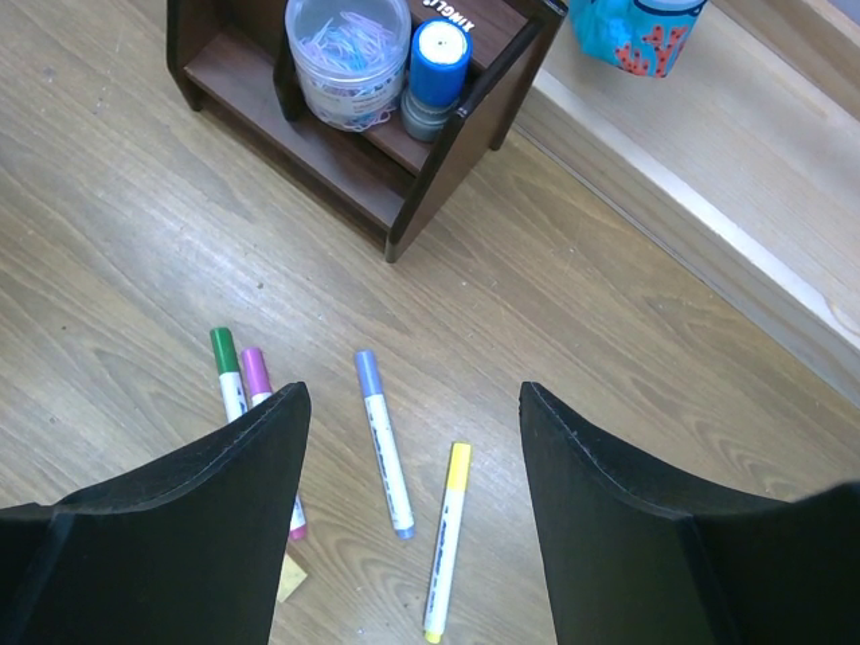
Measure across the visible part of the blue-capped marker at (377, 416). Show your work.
Real span ≈ 12.3 cm
Edge pixels: (362, 351), (407, 537)
Span in pixels = √((407 − 362)² + (537 − 351)²) = 191 px
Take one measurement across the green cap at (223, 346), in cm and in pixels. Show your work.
Real span ≈ 2.9 cm
Edge pixels: (219, 328), (229, 371)
Span in pixels = √((229 − 219)² + (371 − 328)²) = 44 px
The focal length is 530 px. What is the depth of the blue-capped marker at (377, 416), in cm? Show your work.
Depth = focal length × real span / span in pixels = 530 × 12.3 / 191 = 34.1 cm
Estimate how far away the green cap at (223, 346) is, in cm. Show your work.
Depth = focal length × real span / span in pixels = 530 × 2.9 / 44 = 34.9 cm
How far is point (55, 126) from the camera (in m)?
0.358
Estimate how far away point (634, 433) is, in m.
0.377
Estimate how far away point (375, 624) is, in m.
0.328
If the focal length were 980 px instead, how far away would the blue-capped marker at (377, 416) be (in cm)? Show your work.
Depth = focal length × real span / span in pixels = 980 × 12.3 / 191 = 63.1 cm
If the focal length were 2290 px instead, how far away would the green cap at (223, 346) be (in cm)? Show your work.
Depth = focal length × real span / span in pixels = 2290 × 2.9 / 44 = 150.9 cm
